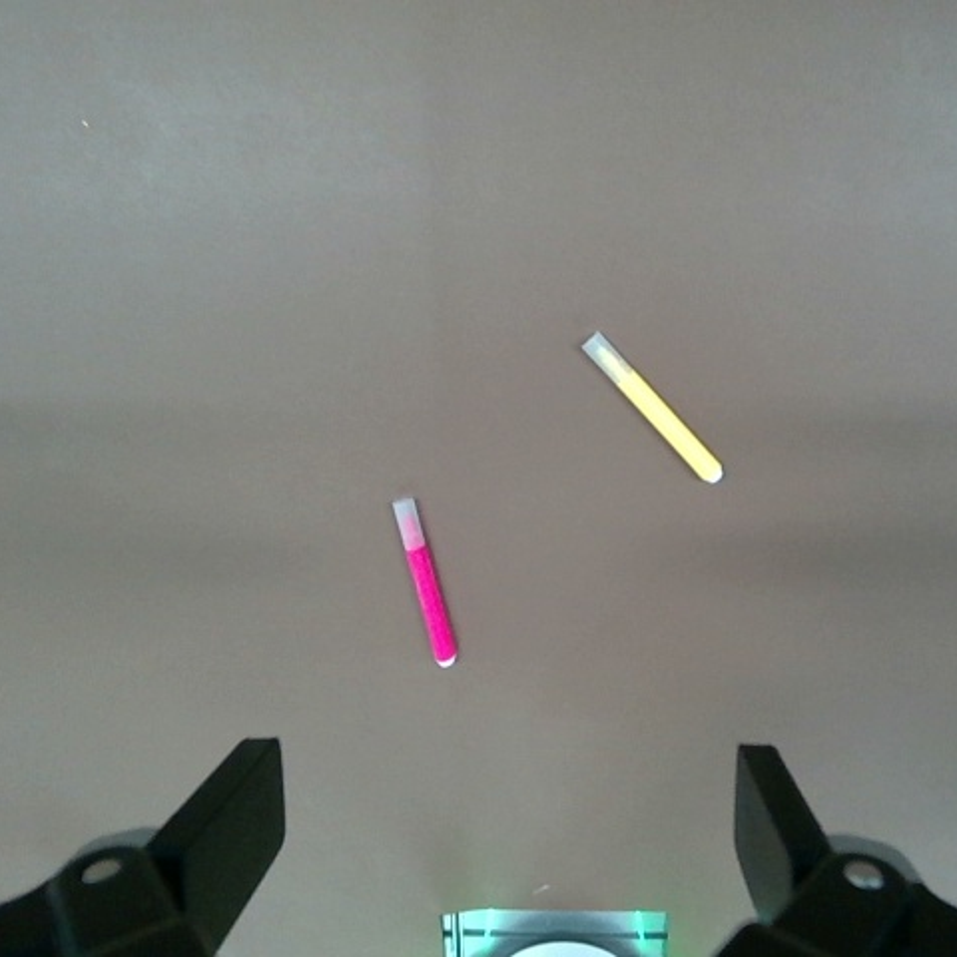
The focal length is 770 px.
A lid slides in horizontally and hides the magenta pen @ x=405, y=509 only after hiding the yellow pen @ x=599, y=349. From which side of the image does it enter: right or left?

Right

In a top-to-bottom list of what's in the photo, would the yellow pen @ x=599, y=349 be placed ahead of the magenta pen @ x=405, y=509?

Yes

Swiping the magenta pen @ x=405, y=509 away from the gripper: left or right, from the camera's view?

Left

